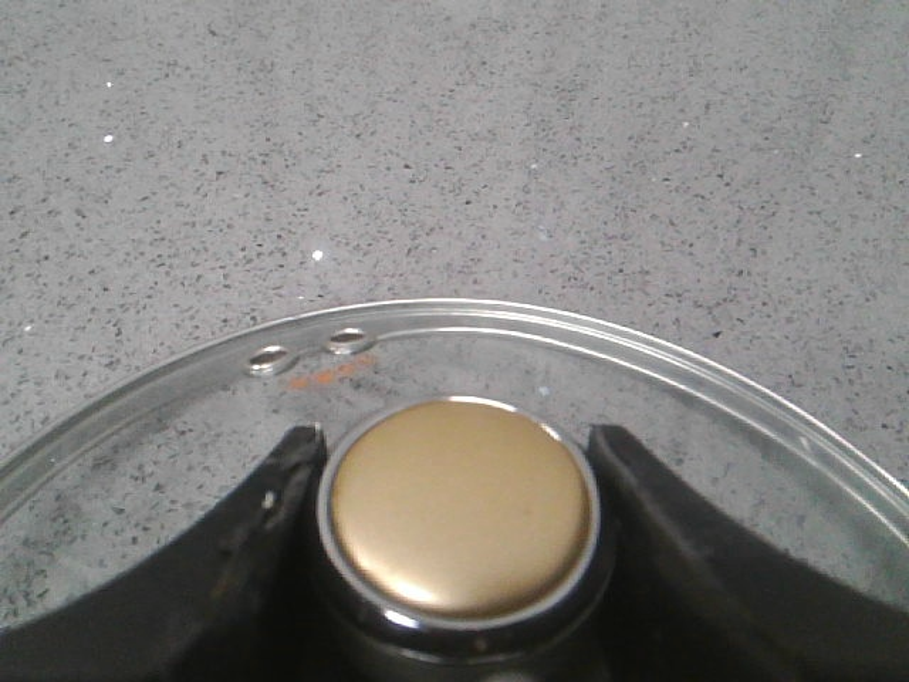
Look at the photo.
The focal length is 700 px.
What lateral offset separates the lid located at (121, 475) from the gripper's fingertips in centimetres? Roughly is fine.
It comes to 9 centimeters left.

how far ahead of the gripper tips is the lid located at (121, 475) along its axis
Give it in centimetres. Roughly is fine.
Approx. 8 centimeters.

